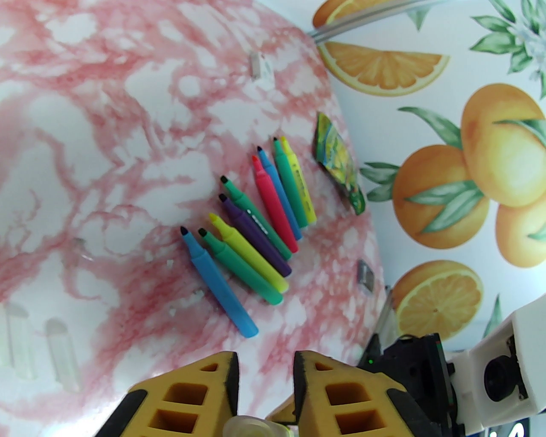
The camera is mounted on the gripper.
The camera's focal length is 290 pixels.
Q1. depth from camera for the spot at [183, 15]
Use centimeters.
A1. Roughly 25.8 centimeters

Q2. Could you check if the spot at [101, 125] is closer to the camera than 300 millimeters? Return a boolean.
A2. True

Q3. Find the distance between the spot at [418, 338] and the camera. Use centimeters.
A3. Roughly 13.2 centimeters

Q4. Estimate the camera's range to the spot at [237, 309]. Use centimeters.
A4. Roughly 24.0 centimeters

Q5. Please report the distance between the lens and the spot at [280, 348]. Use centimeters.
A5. Roughly 29.8 centimeters

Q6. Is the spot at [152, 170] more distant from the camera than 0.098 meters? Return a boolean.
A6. True

